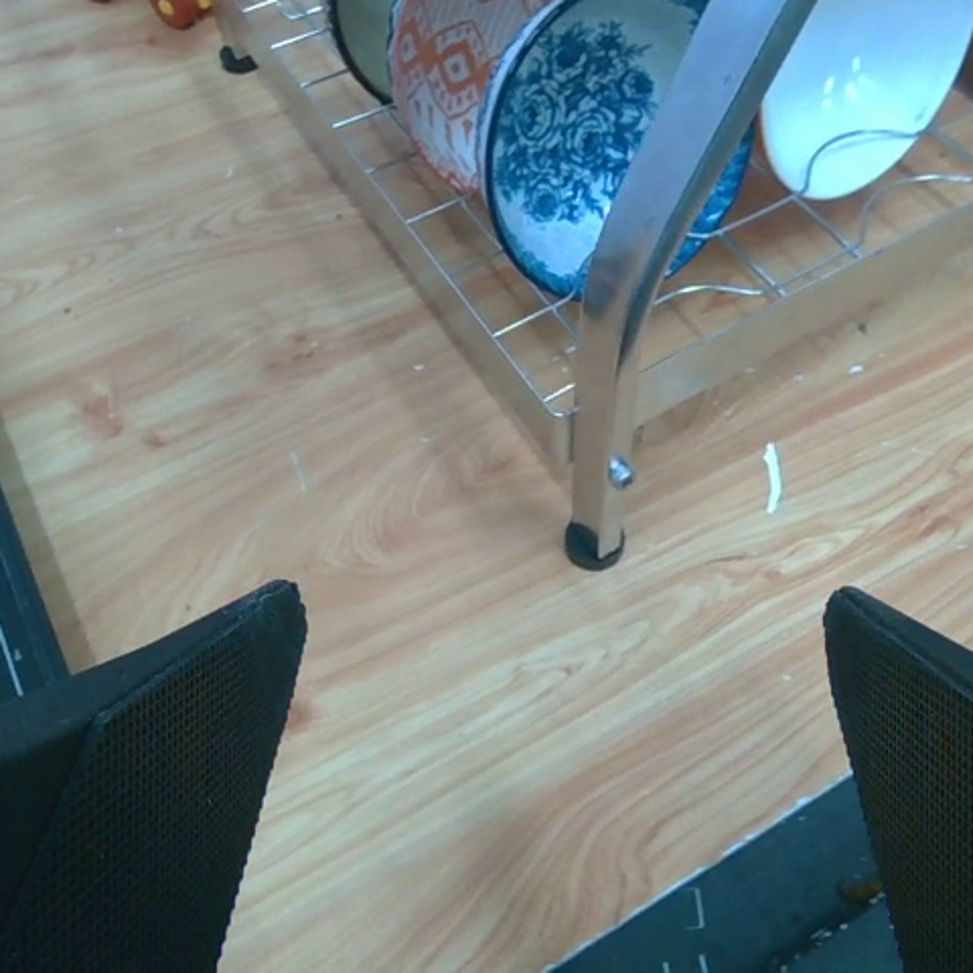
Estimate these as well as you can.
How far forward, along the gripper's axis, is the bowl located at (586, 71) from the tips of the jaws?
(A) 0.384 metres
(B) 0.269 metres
B
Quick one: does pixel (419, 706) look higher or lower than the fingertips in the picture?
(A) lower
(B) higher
A
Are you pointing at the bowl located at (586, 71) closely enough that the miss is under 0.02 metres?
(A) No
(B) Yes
A
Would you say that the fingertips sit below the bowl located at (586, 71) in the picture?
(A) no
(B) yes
B
